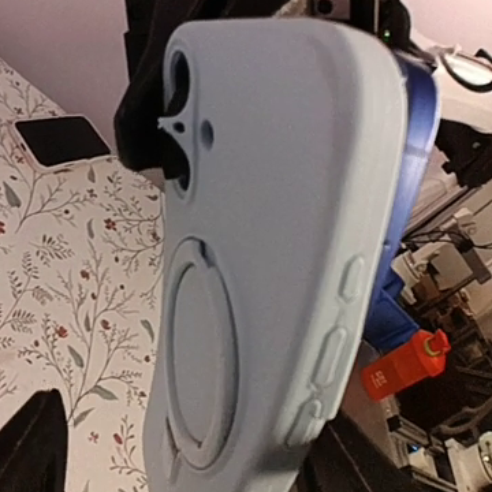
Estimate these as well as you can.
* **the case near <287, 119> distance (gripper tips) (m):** 0.068
